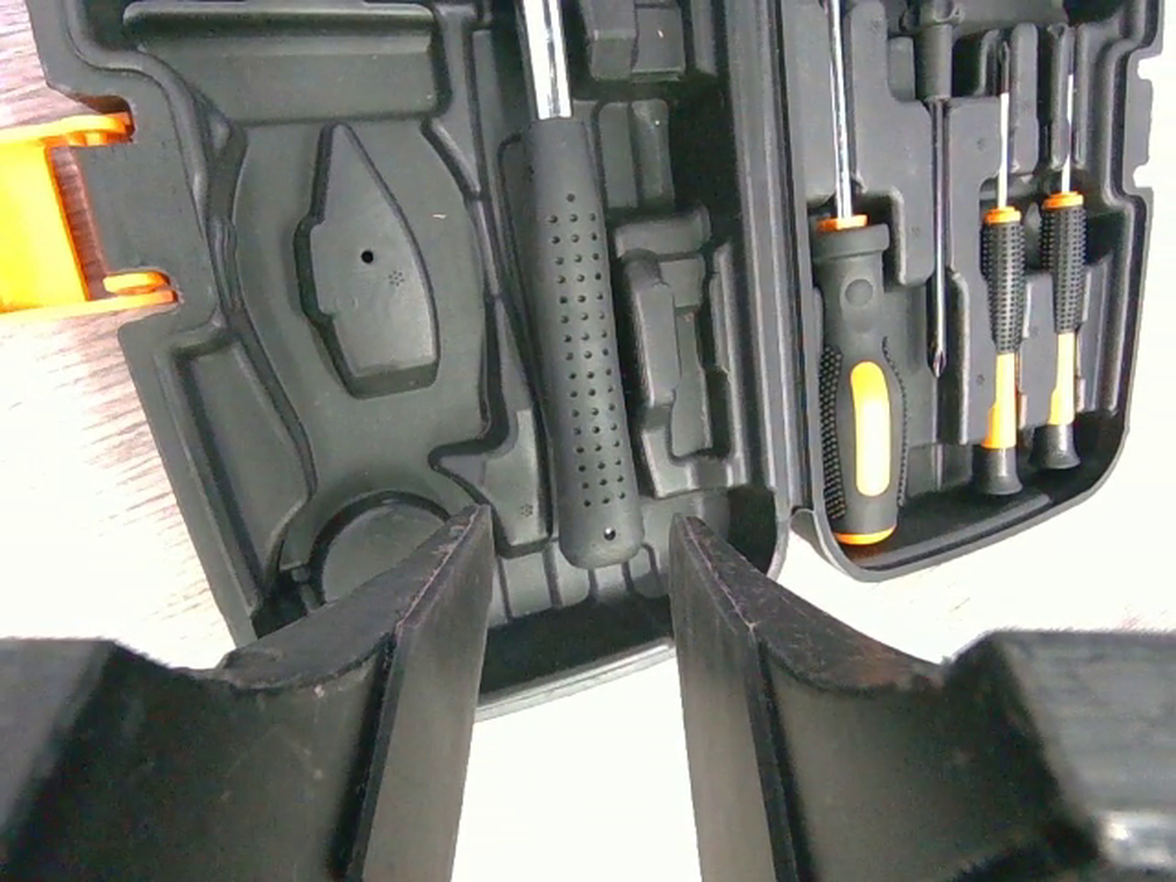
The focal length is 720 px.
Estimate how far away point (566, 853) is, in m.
0.235
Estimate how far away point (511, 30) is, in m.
0.171
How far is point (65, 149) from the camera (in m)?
0.146
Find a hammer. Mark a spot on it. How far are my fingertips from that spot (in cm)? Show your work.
Where the fingertips would meet: at (578, 526), depth ~ 14.9 cm
Hammer: at (574, 350), depth ~ 17.8 cm
Forward = object depth - fingertip depth = 17.8 - 14.9 = 2.9 cm
Right of the fingertips ~ -0.1 cm
Down from the fingertips ~ -4.0 cm
Total distance = sqrt(forward**2 + right**2 + down**2) = sqrt(2.9**2 + (-0.1)**2 + (-4.0)**2) = 4.9 cm
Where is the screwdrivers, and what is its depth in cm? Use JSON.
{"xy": [855, 423], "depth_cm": 20.6}
